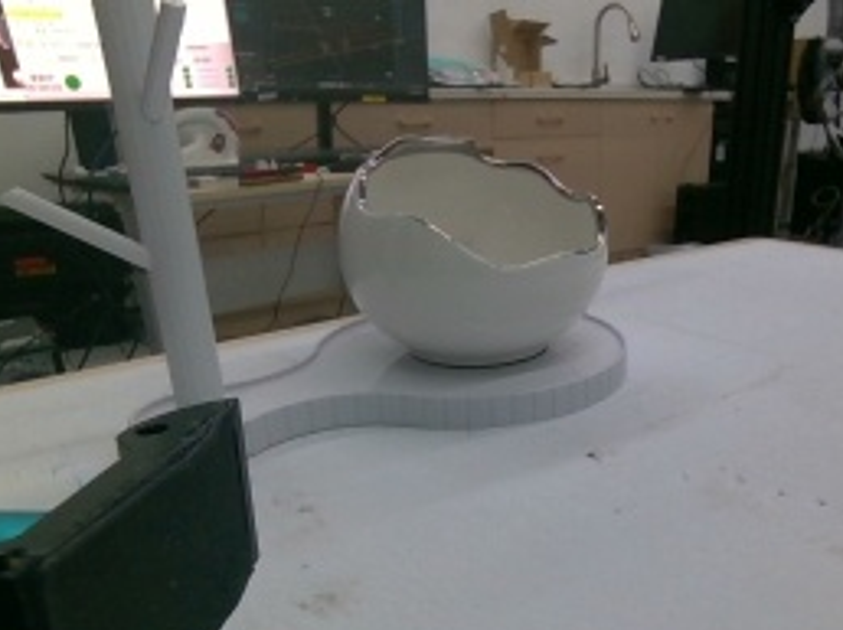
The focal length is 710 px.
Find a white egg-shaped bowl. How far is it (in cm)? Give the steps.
Location: (472, 259)
Edge pixels: (341, 216), (589, 298)
Size in the image = √((589 - 341)² + (298 - 216)²) = 261 px
Actual size ≈ 12.3 cm
Distance = focal length · actual size / size in the image = 710 · 12.3 / 261 = 33.5 cm
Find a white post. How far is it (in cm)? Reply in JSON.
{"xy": [161, 197], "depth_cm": 26.4}
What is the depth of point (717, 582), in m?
0.215
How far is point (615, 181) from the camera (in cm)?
314.2
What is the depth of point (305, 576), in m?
0.218
